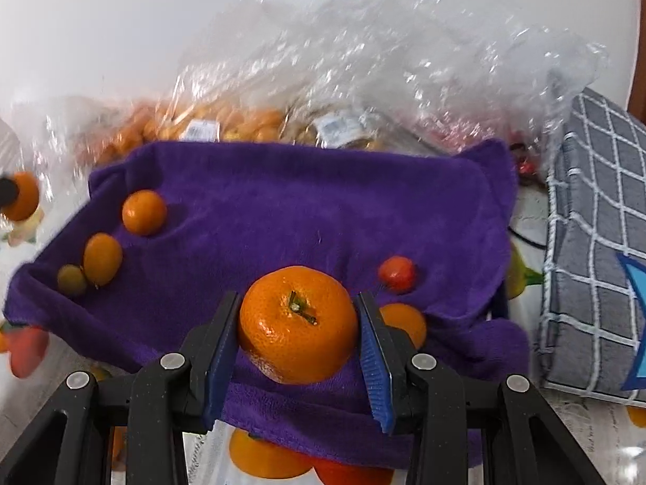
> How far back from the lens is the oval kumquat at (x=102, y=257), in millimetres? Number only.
211
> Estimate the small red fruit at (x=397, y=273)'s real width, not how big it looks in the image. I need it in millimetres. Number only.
24
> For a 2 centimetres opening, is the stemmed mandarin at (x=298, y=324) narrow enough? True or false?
false
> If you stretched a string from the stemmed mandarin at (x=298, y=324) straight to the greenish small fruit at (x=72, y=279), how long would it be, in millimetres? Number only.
198
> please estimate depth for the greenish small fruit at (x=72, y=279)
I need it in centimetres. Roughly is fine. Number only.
20
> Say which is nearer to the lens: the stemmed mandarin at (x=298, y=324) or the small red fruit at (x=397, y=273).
stemmed mandarin
